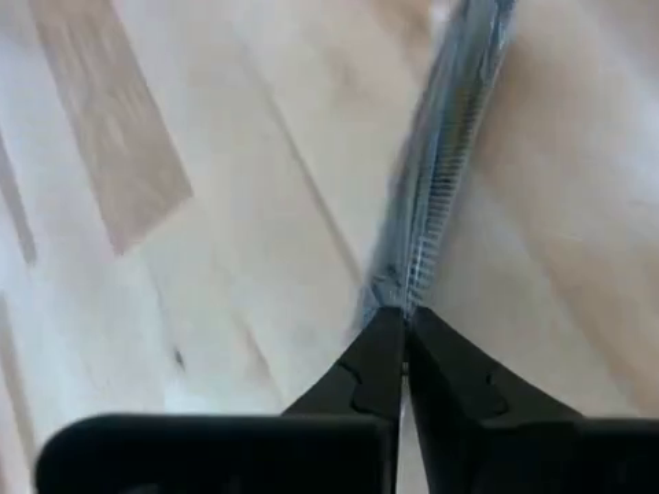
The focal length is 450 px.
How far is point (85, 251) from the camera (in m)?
0.181
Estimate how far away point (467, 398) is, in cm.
6.4
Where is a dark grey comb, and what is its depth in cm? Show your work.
Location: (464, 69)
Opposite edges: (404, 152), (463, 170)
Apparent size = sqrt((463 - 404)**2 + (170 - 152)**2) = 62 px
Physical size ~ 1.8 cm
Distance = focal length * physical size / apparent size = 450 * 1.8 / 62 = 13.1 cm
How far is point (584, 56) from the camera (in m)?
0.108
